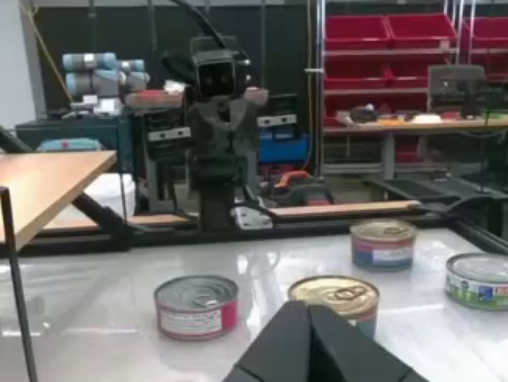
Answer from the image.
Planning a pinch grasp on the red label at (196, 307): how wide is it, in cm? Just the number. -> 8
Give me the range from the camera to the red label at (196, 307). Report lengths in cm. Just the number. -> 48
